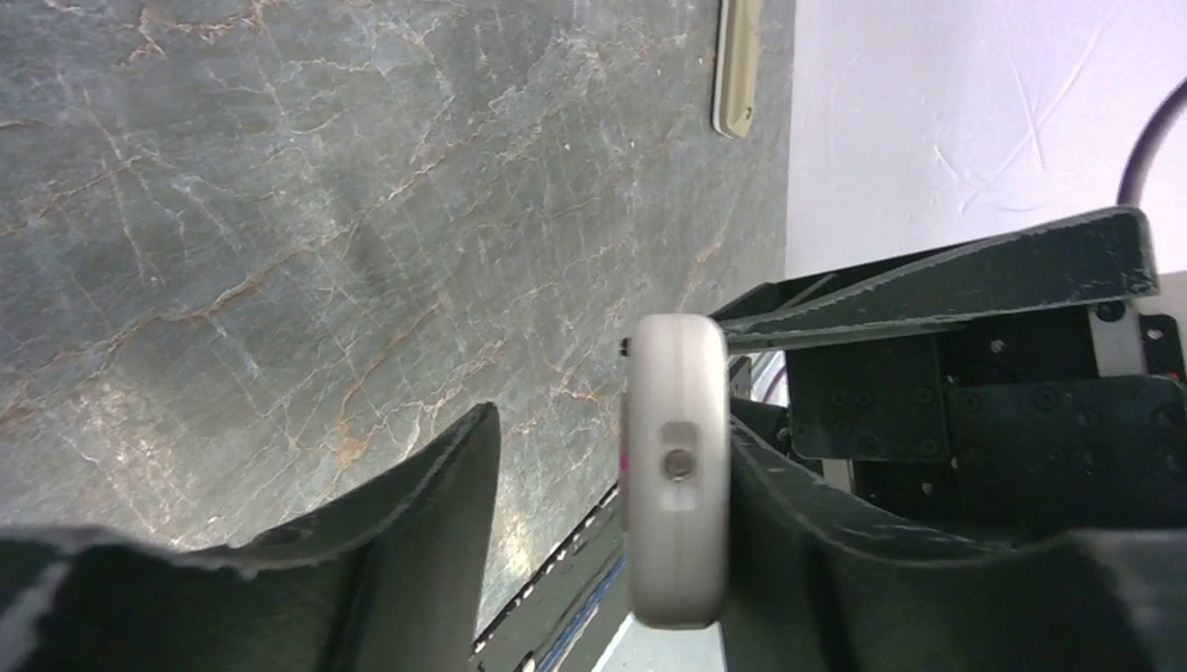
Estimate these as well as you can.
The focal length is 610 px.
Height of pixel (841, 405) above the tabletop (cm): 15.5
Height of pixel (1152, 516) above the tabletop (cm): 22.8
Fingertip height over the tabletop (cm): 10.8
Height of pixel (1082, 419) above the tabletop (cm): 21.3
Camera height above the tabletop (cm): 17.9
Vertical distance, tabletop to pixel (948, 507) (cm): 18.8
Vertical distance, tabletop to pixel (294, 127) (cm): 0.0
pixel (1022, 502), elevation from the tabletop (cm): 20.4
